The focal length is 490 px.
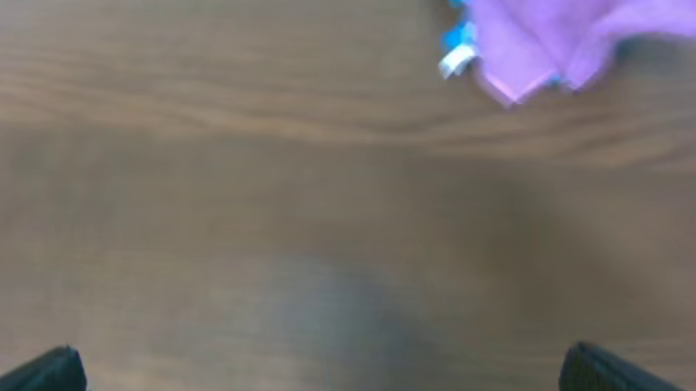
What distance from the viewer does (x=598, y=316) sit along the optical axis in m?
0.28

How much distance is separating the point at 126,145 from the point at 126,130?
0.01m

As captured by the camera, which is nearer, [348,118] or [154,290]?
[154,290]

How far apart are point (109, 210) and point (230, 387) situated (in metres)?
0.14

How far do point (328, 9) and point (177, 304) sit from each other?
274 millimetres

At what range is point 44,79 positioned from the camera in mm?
352

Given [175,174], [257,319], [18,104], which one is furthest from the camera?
[18,104]

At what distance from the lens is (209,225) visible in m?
0.29

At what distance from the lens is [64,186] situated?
0.988 ft

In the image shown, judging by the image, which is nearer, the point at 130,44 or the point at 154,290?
the point at 154,290

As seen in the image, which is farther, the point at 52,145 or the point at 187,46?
the point at 187,46

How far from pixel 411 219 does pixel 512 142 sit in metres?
0.10

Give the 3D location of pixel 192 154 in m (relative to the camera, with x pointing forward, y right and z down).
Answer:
(0.322, -0.104, -0.027)

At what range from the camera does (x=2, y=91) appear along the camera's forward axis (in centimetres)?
34.2

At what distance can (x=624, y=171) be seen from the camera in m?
0.34

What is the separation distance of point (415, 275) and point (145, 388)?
0.516 ft

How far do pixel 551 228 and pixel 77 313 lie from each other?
0.28 m

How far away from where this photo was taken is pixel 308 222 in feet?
0.98

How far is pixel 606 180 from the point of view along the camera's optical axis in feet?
1.09

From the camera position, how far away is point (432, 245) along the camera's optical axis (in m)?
0.30

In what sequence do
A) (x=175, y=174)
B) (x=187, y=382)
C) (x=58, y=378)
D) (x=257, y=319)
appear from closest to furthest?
(x=58, y=378) → (x=187, y=382) → (x=257, y=319) → (x=175, y=174)

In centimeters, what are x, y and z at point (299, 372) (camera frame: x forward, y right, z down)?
(25.0, -2.5, 9.1)

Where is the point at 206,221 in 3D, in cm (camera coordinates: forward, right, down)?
(29.5, -8.7, 1.6)
